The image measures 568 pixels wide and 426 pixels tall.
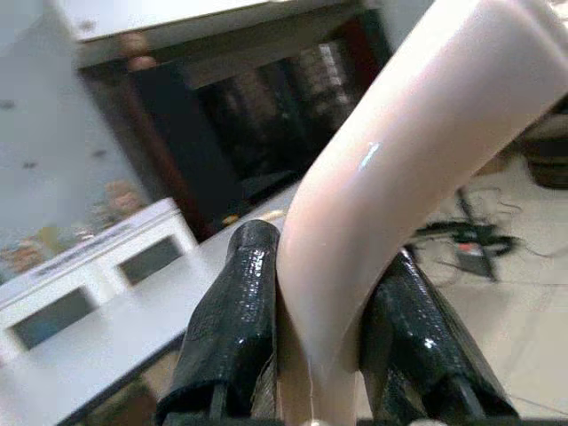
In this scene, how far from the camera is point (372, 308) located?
0.214 ft

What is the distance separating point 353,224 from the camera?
0.060 m

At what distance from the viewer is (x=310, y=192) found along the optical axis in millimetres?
65

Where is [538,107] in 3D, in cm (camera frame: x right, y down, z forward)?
(5.3, -2.1, 7.5)

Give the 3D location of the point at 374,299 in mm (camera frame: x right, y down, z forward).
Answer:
(17, 16, 65)

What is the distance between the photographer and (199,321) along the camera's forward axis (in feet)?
0.198

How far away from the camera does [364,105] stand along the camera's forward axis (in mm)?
64

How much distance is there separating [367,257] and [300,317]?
0.017 m

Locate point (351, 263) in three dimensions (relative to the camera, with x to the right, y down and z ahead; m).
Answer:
(0.012, 0.009, 0.062)

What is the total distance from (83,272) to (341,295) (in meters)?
1.190

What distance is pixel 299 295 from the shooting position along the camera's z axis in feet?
0.217

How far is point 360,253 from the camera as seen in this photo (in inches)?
2.41

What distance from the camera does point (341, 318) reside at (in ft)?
0.217

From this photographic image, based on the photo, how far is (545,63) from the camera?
7.0 cm

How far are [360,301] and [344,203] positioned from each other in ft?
0.061

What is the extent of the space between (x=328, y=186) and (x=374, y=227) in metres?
0.010

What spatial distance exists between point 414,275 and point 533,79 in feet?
0.152
